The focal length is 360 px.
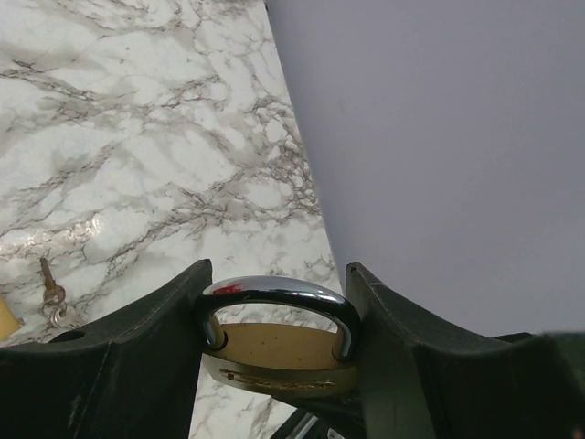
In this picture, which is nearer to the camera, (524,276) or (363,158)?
(524,276)

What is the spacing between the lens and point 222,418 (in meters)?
0.443

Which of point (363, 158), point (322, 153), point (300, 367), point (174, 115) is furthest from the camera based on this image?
point (322, 153)

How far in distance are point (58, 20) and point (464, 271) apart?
655 mm

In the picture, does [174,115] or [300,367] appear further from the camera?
[174,115]

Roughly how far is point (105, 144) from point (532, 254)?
606mm

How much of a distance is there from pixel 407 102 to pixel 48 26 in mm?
503

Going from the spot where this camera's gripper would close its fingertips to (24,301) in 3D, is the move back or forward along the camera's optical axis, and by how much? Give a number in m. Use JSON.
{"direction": "forward", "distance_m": 0.158}

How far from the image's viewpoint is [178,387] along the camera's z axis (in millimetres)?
100

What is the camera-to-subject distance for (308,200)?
0.665 m

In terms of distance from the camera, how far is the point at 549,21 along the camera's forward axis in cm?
47.5

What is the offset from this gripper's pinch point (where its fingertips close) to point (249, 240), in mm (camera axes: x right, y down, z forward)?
(-61, 6, 380)

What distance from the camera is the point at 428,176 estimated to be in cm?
60.8

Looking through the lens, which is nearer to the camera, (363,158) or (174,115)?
(174,115)

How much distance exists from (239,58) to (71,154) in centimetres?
32.9

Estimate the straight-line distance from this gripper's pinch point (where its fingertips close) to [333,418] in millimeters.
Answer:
106

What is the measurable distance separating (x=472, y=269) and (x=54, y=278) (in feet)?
1.928

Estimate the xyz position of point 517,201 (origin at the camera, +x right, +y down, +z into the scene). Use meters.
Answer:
(0.339, -0.034, 0.539)

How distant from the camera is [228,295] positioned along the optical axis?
11.2 cm

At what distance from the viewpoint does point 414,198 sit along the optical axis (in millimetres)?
629

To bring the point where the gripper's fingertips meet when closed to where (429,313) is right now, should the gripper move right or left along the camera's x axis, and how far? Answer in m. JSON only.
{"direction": "right", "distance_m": 0.040}

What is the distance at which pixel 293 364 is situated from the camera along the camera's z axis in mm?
134

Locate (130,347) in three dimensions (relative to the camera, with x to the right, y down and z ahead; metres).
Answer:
(-0.033, 0.025, 0.072)

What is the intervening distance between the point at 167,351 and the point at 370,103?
62.3cm

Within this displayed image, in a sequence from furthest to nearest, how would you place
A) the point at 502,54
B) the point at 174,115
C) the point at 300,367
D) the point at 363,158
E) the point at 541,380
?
the point at 363,158, the point at 502,54, the point at 174,115, the point at 300,367, the point at 541,380

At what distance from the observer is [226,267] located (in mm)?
488

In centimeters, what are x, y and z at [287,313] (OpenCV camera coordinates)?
(-1.1, 13.3, 53.3)
